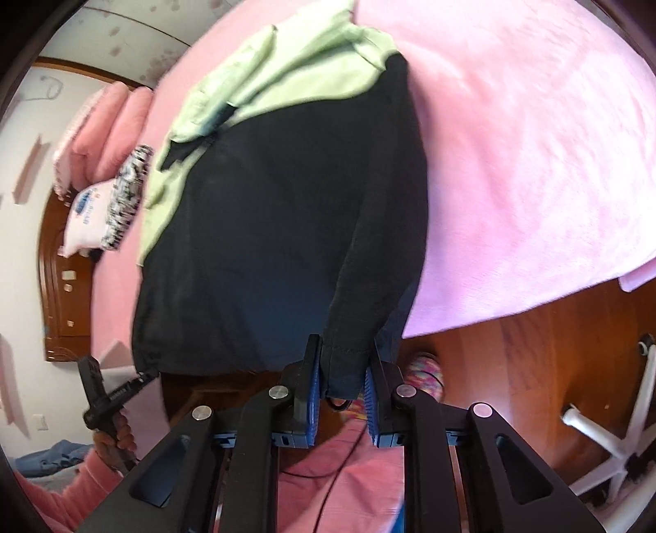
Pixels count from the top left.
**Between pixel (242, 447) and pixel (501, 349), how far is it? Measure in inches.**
30.8 in.

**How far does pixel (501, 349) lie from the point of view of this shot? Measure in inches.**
24.3 in.

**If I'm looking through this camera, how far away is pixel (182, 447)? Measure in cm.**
5.2 cm.

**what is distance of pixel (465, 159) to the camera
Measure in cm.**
15.1 cm.

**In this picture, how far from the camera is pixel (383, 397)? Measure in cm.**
7.8 cm.

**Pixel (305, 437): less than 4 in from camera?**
Yes.

